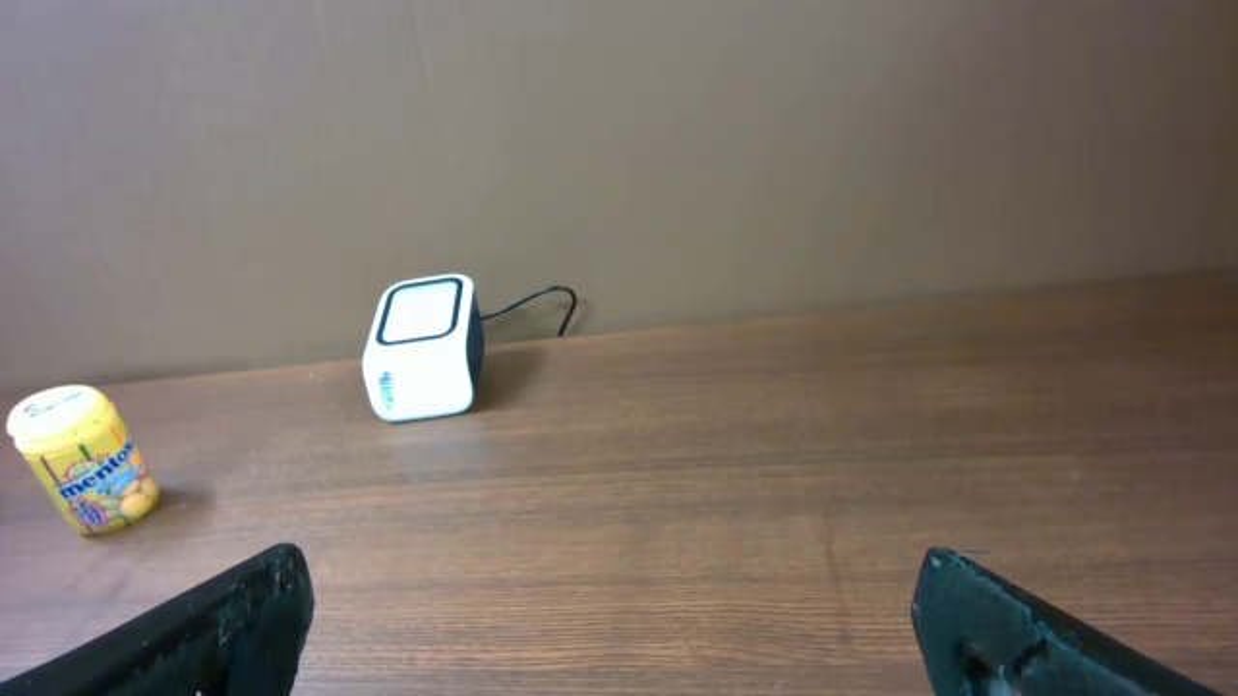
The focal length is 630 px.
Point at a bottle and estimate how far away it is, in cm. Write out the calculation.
Pixel: (86, 464)
Edges: (44, 391), (125, 526)
Apparent size = sqrt((125 - 44)**2 + (526 - 391)**2) = 157 px
Physical size ~ 10.9 cm
Depth = focal length * physical size / apparent size = 630 * 10.9 / 157 = 43.7 cm
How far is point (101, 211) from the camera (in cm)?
65.0
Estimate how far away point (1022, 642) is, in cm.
7.0
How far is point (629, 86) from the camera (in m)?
0.552
